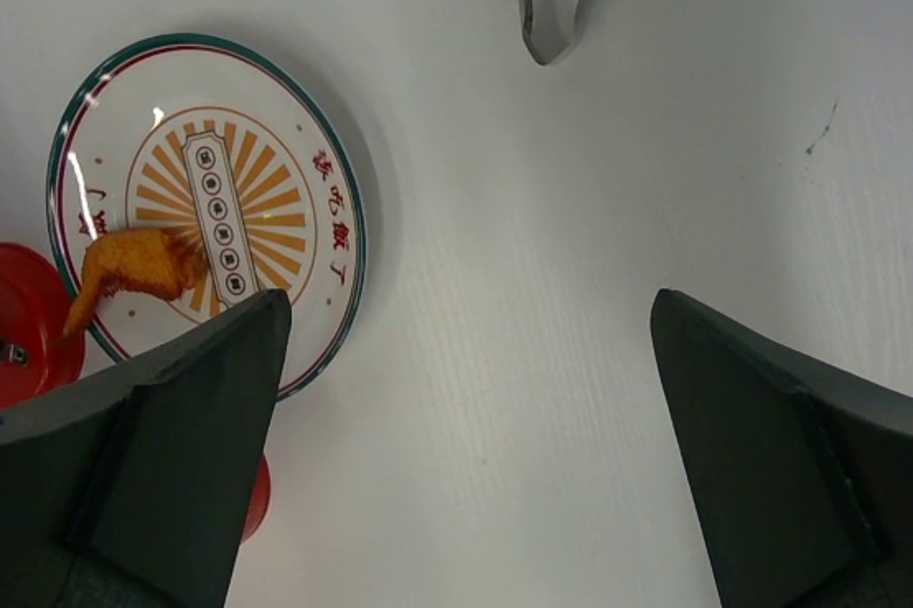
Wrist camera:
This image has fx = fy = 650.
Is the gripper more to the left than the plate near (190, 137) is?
no
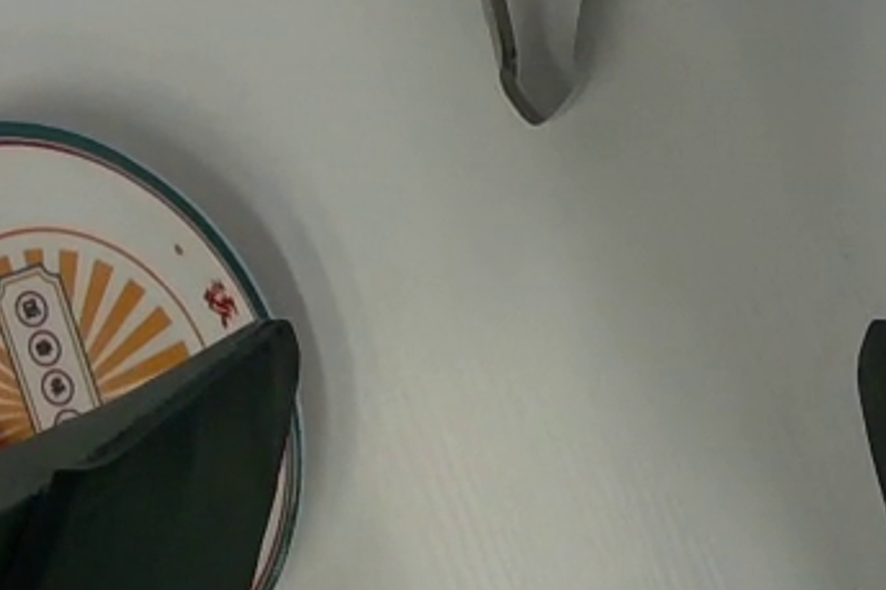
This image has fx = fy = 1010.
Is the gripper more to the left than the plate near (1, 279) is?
no
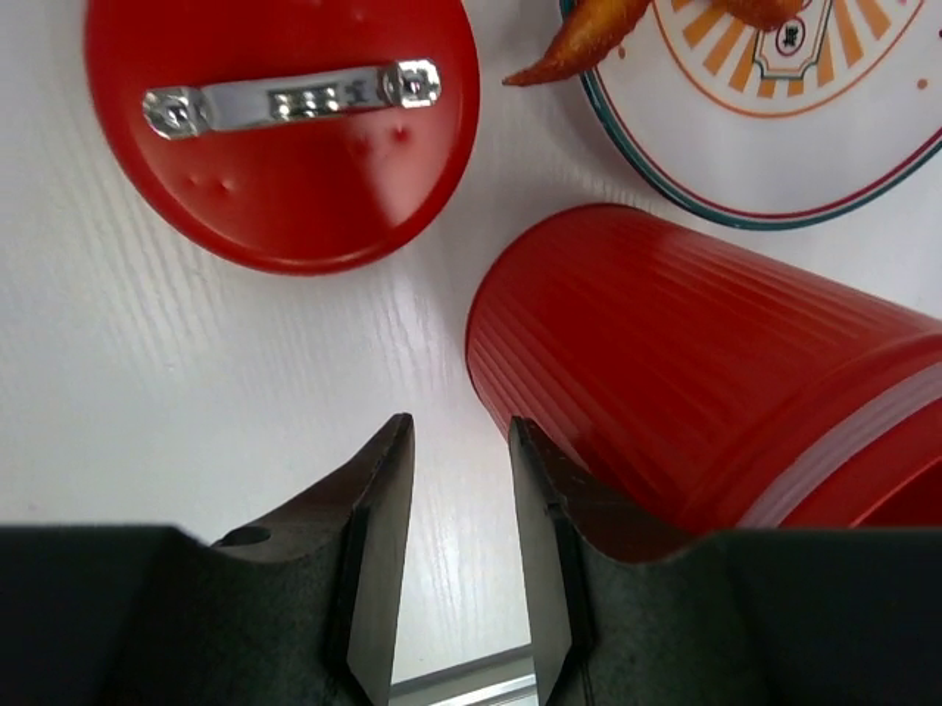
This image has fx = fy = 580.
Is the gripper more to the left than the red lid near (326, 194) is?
no
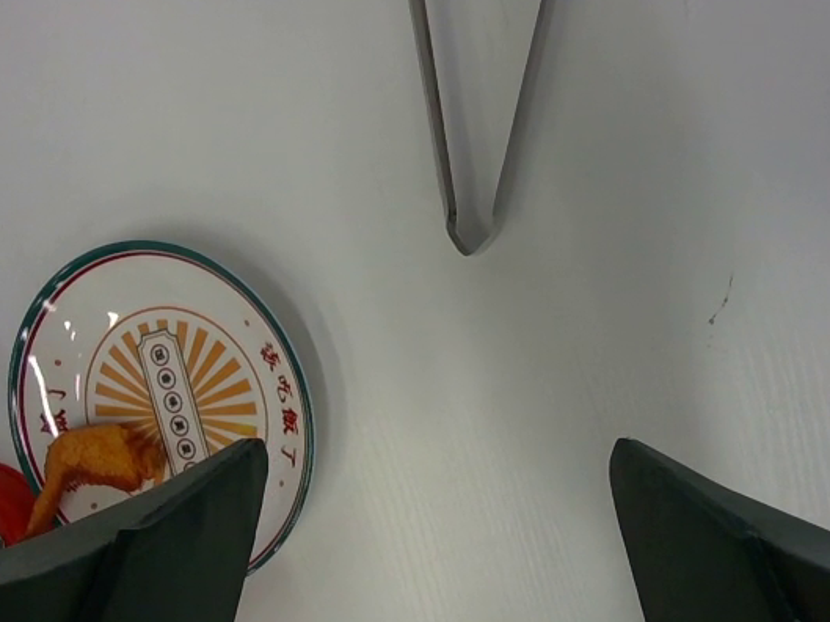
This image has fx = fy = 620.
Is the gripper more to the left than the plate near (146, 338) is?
no
